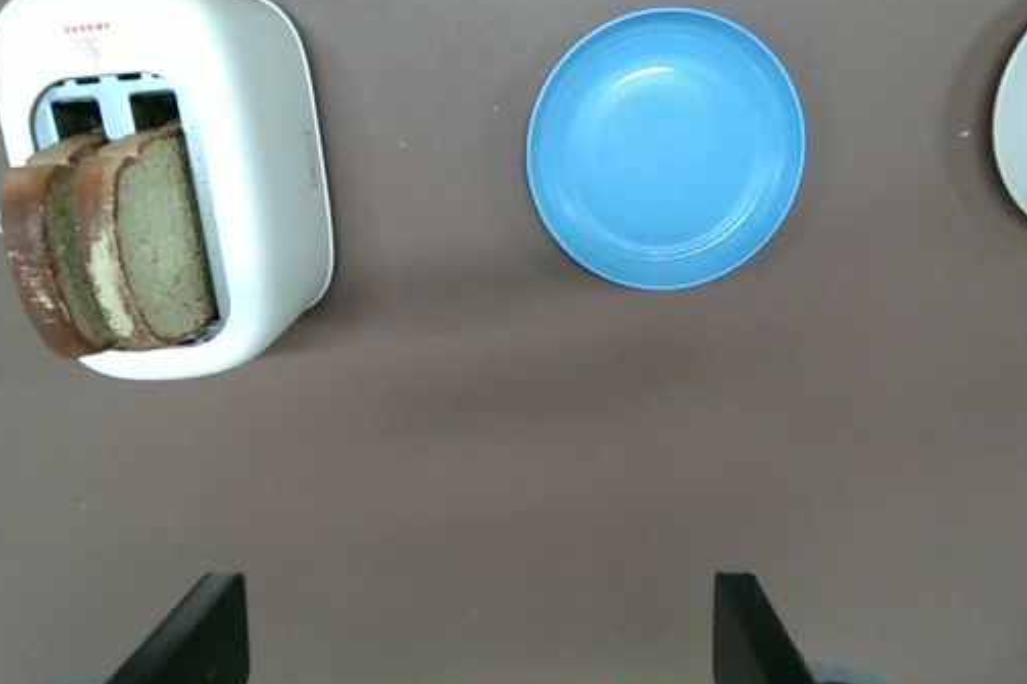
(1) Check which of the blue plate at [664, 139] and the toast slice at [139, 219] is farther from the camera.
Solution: Comparing the toast slice at [139, 219] and the blue plate at [664, 139], the more distant object is the blue plate.
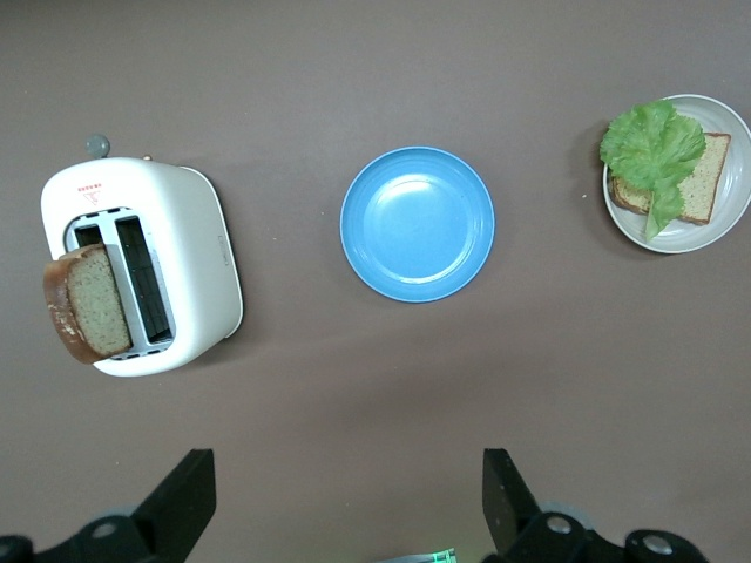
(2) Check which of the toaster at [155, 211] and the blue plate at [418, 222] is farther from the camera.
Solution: Comparing the blue plate at [418, 222] and the toaster at [155, 211], the more distant object is the blue plate.
